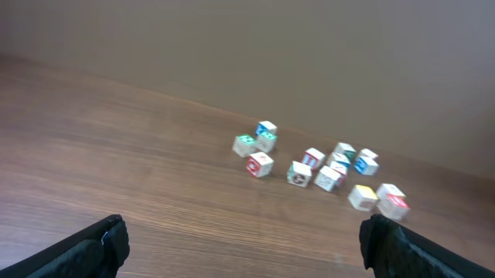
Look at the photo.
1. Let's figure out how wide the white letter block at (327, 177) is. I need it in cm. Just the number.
3.7
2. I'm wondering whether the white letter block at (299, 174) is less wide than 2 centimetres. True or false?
false
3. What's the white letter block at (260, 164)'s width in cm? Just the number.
4.2
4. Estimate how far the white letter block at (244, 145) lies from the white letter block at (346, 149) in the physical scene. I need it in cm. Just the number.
24.8
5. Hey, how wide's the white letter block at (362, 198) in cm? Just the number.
4.1
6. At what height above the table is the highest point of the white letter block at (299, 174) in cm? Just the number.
2.9
